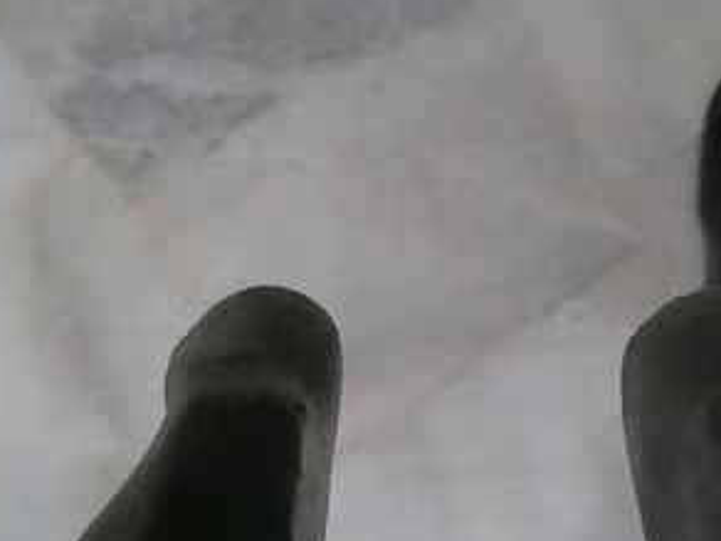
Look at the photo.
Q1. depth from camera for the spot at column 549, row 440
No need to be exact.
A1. 61 centimetres

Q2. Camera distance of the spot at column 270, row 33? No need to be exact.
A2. 59 centimetres

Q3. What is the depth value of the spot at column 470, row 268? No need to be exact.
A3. 60 centimetres

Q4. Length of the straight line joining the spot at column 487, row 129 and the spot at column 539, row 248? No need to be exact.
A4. 8 centimetres

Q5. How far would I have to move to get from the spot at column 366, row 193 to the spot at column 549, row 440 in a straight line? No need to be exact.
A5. 19 centimetres

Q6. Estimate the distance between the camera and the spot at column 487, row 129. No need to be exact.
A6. 58 centimetres

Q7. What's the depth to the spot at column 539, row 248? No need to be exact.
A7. 59 centimetres

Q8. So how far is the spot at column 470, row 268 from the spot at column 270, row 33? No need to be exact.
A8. 18 centimetres

